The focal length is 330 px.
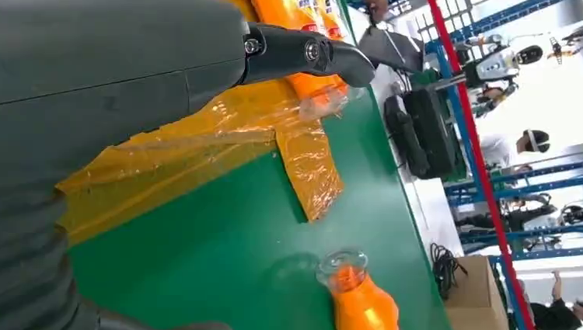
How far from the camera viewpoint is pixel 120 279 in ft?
0.687

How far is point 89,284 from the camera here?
19.4 centimetres

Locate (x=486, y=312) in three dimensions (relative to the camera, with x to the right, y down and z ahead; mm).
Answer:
(442, 334, 748)

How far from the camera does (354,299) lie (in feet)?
1.140

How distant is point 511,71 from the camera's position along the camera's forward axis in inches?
117.07

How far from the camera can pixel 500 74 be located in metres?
3.004

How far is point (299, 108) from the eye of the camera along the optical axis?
1.394 feet

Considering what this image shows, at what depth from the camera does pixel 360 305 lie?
0.347 metres

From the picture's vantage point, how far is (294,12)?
1.188ft

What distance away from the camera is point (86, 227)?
0.199 metres
